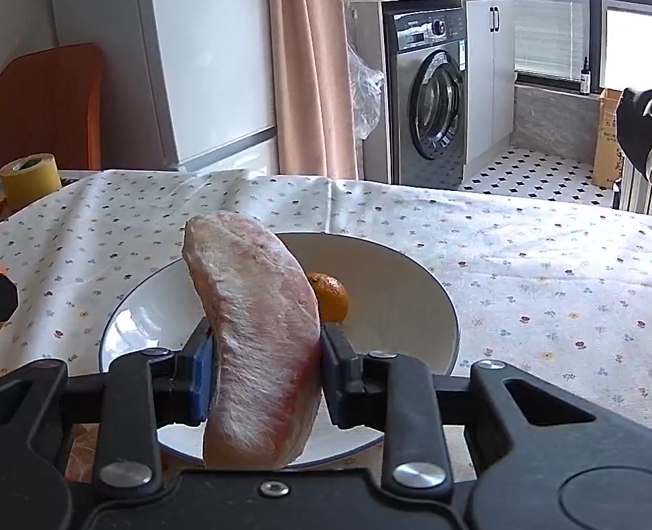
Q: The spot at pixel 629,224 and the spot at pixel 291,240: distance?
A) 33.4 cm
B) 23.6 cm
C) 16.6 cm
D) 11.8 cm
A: A) 33.4 cm
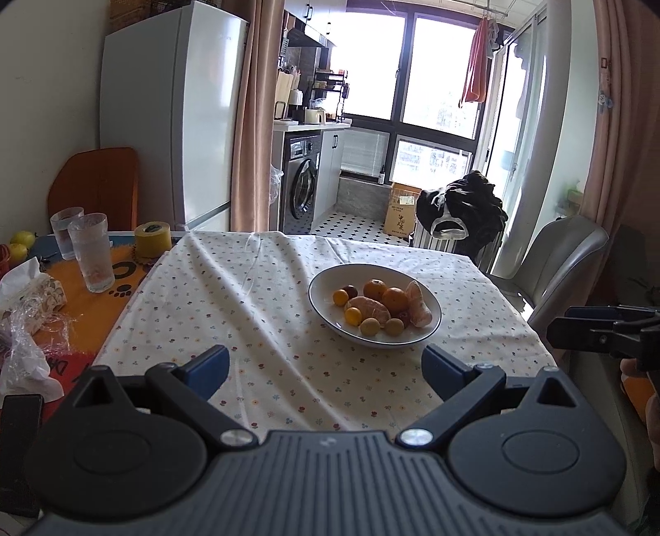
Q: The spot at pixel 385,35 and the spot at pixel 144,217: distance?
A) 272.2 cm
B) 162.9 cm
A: A) 272.2 cm
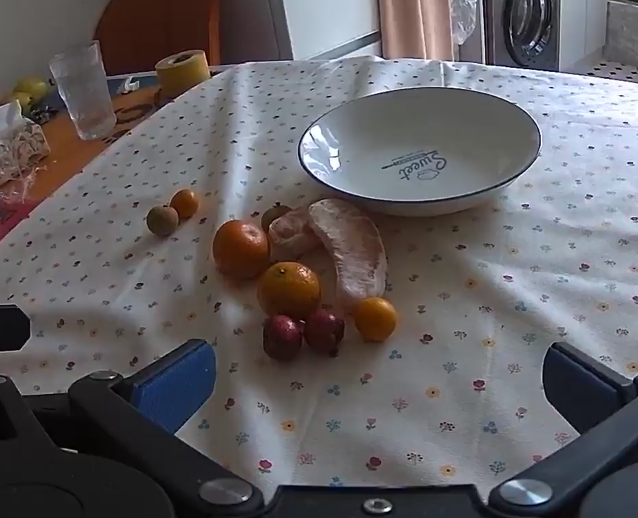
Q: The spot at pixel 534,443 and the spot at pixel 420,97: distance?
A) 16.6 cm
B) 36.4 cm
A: B) 36.4 cm
